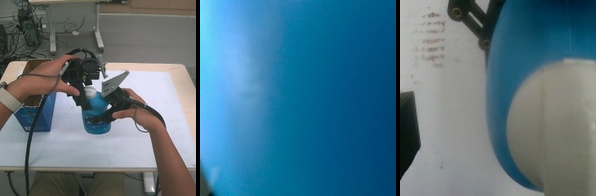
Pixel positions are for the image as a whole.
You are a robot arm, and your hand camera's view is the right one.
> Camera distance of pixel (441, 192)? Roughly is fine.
about 35 cm
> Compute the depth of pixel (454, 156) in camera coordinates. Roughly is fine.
about 35 cm
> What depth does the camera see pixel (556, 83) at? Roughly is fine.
about 7 cm
